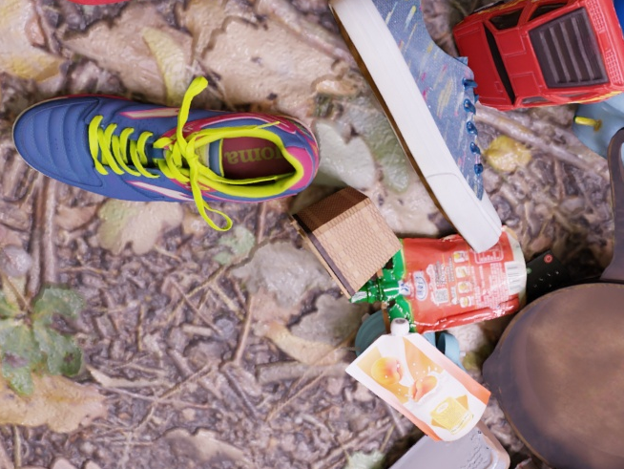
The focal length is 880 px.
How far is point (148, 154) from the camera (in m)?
0.642
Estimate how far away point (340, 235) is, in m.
0.688
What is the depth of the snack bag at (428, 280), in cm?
75.8
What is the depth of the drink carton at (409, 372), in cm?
76.0
